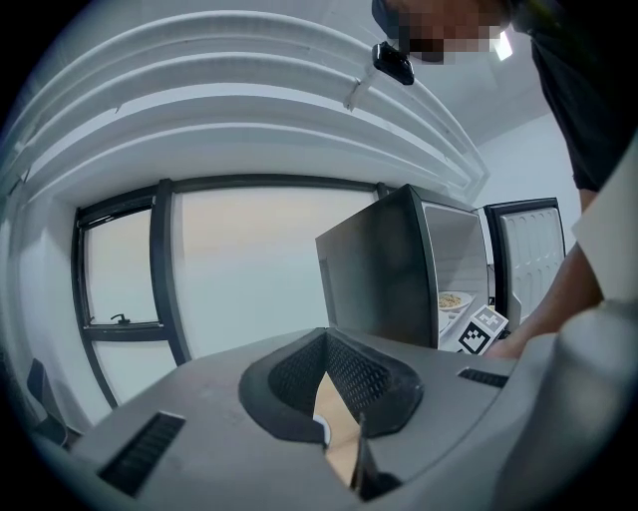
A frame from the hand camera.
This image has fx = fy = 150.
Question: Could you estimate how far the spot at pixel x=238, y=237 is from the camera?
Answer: about 835 mm

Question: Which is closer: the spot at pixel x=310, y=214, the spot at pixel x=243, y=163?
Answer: the spot at pixel x=243, y=163

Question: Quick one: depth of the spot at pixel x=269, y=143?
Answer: about 656 mm

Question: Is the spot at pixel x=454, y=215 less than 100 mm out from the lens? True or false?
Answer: false

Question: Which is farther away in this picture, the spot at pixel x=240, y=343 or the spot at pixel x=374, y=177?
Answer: the spot at pixel x=374, y=177

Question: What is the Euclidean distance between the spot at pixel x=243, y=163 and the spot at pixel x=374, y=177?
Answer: about 1003 mm

